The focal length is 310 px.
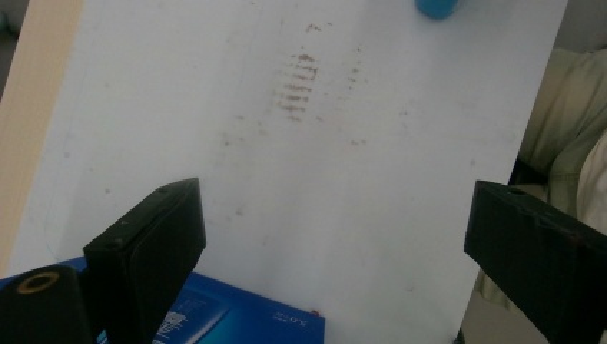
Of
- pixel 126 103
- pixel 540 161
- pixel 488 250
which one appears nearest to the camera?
pixel 488 250

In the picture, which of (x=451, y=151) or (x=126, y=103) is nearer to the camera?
(x=451, y=151)

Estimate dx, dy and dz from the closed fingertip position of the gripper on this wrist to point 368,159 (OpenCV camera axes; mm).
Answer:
(58, -20, 211)

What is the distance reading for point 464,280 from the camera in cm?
31.7

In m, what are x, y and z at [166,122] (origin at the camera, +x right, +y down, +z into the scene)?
(-0.152, -0.055, 0.344)

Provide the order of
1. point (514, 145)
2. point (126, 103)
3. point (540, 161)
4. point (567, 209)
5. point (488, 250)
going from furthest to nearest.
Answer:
point (540, 161) > point (567, 209) > point (126, 103) > point (514, 145) > point (488, 250)

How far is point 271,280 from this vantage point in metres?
0.332

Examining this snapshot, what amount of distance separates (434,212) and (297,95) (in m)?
0.188

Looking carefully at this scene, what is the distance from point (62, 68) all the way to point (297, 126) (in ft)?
0.924

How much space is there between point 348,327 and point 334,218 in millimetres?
116

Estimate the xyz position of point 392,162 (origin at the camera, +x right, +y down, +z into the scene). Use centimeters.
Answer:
(9.2, -1.0, 32.3)

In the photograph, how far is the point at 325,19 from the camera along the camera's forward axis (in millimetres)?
330

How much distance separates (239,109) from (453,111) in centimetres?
22.4

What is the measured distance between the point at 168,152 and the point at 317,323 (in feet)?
0.787

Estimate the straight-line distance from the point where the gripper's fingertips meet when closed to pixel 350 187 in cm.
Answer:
21.6

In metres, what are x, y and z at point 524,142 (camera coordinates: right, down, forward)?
(0.331, -0.045, 0.462)

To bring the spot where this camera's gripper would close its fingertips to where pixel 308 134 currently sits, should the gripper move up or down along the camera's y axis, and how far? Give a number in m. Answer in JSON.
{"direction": "up", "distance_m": 0.048}

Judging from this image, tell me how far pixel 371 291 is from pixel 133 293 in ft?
0.979

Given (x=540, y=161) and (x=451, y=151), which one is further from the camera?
(x=540, y=161)

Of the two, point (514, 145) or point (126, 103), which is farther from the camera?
point (126, 103)

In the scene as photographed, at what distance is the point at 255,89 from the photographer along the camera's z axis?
1.100ft

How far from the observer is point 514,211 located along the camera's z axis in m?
0.073

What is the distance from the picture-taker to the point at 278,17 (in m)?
0.334

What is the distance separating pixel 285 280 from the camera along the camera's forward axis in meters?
0.331

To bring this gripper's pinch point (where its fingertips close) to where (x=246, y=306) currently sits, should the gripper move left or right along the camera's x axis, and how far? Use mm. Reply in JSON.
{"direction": "left", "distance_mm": 66}

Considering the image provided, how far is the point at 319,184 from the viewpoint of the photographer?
0.329 metres

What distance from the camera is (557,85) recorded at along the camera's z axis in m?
0.415
